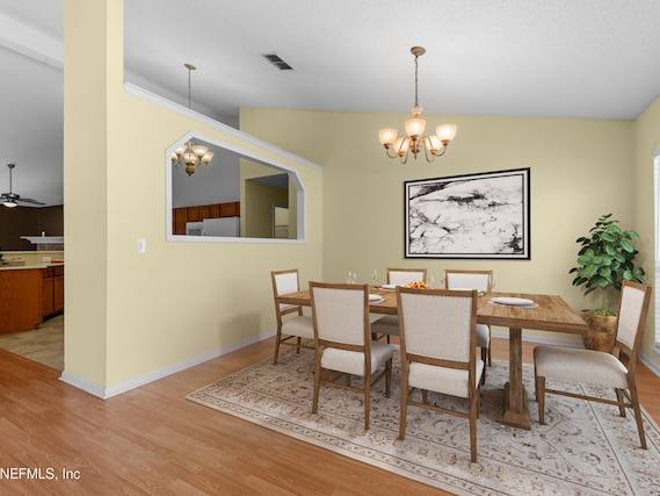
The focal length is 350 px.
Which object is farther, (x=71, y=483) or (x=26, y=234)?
(x=26, y=234)

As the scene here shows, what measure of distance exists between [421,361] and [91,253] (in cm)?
259

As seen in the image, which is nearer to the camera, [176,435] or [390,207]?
[176,435]

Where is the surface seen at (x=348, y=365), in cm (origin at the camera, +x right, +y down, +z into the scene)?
(12, 76, 227)

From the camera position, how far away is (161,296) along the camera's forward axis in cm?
302

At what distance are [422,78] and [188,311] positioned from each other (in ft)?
10.7

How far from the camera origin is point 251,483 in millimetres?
1682

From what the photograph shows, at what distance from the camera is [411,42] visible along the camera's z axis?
285 centimetres

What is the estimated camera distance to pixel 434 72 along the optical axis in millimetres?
3344

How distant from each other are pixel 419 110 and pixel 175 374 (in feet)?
10.3

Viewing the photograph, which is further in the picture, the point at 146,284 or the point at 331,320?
the point at 146,284

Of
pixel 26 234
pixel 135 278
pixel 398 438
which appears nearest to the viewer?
pixel 398 438

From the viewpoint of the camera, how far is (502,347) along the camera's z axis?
3940mm

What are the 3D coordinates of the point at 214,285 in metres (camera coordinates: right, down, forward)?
(-1.19, 0.38, 3.55)

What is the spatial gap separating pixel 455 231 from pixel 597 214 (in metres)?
1.49

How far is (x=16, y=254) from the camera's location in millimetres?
6030

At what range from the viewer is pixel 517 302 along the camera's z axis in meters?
2.45

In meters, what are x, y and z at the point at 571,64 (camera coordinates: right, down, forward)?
(1.89, -1.44, 2.76)

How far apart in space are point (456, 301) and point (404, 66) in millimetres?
2478

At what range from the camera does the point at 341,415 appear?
92.3 inches

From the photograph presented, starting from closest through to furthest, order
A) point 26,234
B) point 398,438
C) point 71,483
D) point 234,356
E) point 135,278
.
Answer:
1. point 71,483
2. point 398,438
3. point 135,278
4. point 234,356
5. point 26,234

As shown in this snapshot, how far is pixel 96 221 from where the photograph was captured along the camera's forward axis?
2.68 meters

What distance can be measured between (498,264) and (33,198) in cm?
1168
